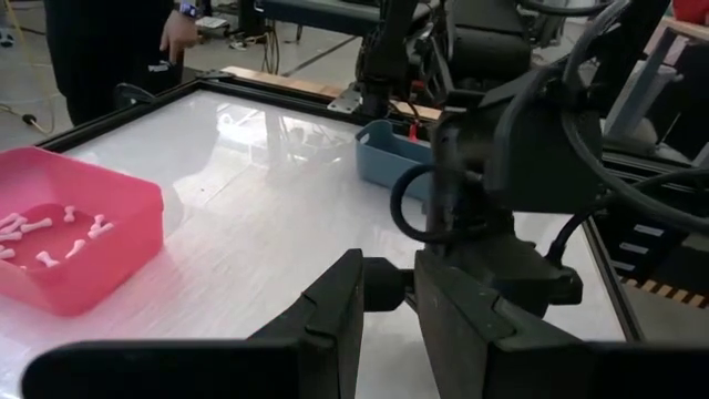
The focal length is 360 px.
- What move, in centimeters along the camera axes (x right, y down, z forward), would bring the gripper's fingertips exactly to the small white bone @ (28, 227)?
= (-34.6, 0.6, 25.3)
